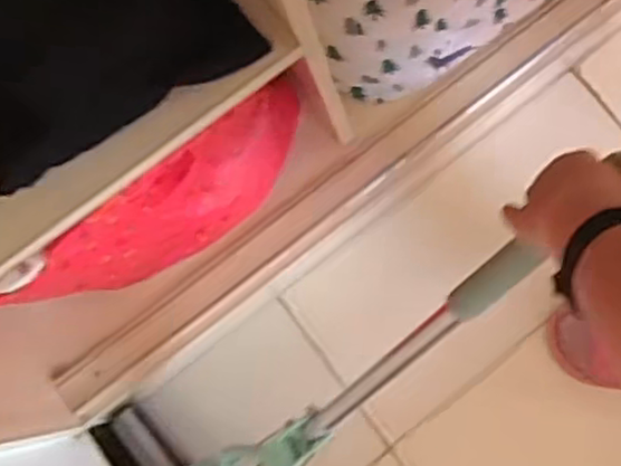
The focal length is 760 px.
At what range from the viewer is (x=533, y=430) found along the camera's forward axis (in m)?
1.212

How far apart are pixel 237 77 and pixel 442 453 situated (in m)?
0.736

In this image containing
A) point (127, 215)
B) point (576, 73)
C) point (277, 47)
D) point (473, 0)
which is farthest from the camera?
point (576, 73)

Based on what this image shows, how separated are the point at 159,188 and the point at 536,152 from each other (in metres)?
0.622

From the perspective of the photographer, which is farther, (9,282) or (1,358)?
(1,358)

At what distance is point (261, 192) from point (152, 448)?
1.271 feet

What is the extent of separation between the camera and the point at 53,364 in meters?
1.022

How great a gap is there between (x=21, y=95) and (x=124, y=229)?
20.8 centimetres

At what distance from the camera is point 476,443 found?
120.1cm

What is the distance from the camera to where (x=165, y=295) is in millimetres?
1051

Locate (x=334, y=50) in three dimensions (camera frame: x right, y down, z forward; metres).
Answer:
(0.028, -0.215, 0.899)

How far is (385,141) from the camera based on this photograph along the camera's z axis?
107.8 centimetres

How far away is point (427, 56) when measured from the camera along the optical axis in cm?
98.7

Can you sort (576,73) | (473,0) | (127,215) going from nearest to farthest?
(127,215), (473,0), (576,73)

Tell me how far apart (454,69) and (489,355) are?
46.4cm

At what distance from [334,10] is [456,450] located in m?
0.732

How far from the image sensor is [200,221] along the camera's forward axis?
924mm

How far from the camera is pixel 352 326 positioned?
1.204 metres

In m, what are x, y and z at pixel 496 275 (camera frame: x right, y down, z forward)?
(0.292, 0.067, 1.180)

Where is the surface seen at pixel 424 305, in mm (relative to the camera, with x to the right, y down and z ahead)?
(183, 116, 1217)

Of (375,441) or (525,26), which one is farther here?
(375,441)

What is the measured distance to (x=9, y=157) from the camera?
677 millimetres
